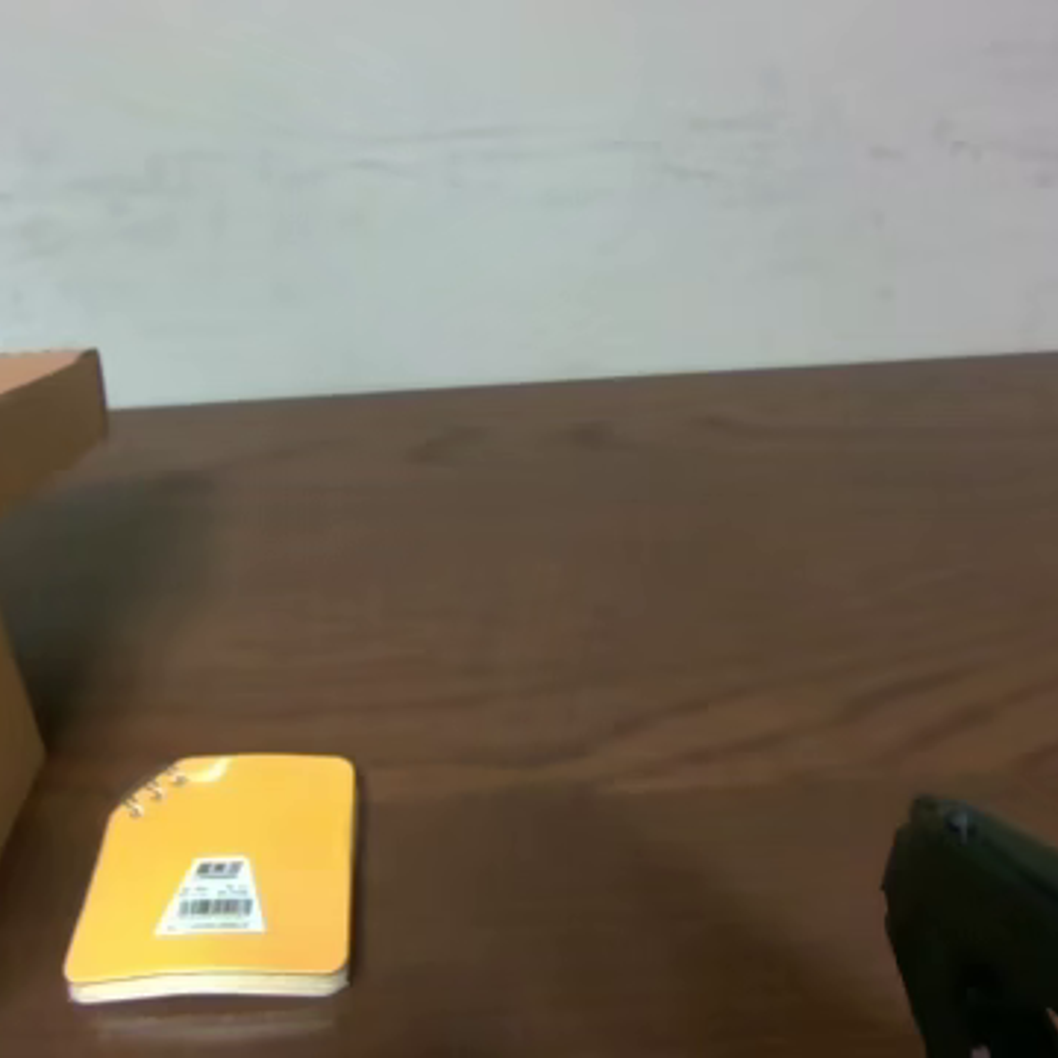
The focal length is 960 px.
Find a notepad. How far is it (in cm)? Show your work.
Location: (221, 891)
Opposite edges: (92, 878), (351, 878)
Size in the image = 351 - 92 = 259 px
Actual size ≈ 7.9 cm
Distance = focal length · actual size / size in the image = 960 · 7.9 / 259 = 29.3 cm
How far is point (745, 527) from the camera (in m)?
0.455
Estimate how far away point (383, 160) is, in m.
0.540
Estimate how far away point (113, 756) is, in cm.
35.1
